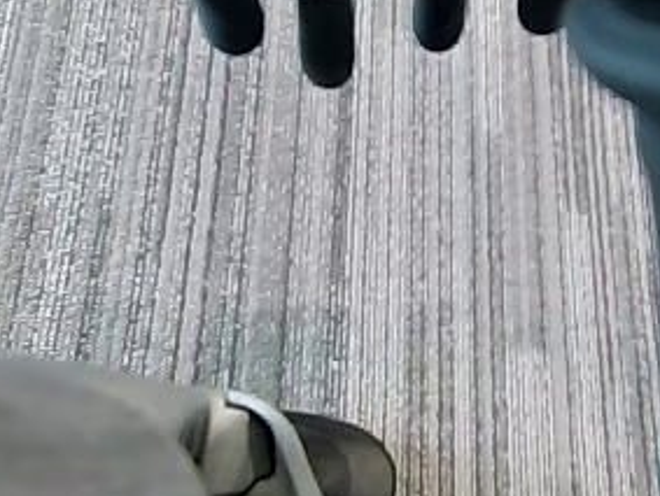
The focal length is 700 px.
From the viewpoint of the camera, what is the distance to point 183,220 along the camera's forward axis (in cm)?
43.0

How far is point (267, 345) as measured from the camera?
41.7cm

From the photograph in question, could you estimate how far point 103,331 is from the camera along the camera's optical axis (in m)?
0.410

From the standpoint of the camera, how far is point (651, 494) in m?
0.426

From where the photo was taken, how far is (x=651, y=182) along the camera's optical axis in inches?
2.26

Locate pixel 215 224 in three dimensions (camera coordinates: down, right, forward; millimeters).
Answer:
(-15, -66, 432)

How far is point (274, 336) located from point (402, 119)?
6.55 inches

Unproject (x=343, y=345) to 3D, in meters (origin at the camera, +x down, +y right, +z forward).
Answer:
(0.057, 0.010, 0.423)

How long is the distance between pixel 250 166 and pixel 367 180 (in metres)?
0.074

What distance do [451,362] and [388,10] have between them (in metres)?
0.248

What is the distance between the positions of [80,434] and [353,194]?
0.387 meters

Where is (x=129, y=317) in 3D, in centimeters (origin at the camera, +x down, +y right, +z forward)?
(3.8, -11.0, 41.3)

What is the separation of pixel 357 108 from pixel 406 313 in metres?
0.140

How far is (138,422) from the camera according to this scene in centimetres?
7.6

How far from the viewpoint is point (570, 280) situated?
0.455 metres

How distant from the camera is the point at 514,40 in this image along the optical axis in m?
0.498

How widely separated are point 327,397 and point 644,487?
0.667 feet

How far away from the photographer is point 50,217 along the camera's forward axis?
421 mm
